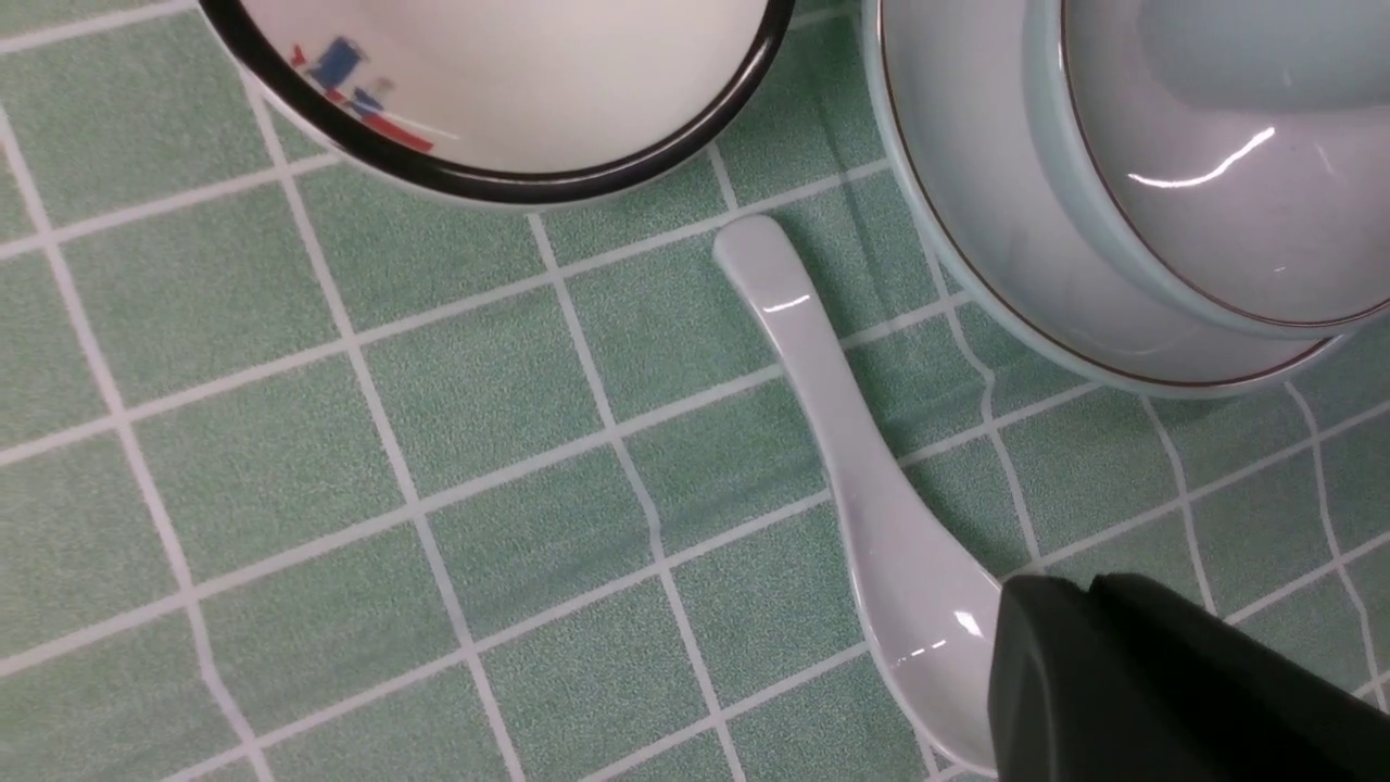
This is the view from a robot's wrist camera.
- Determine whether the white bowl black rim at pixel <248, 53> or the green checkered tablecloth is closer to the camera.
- The white bowl black rim
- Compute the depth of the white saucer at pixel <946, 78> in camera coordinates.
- Approximately 0.239m
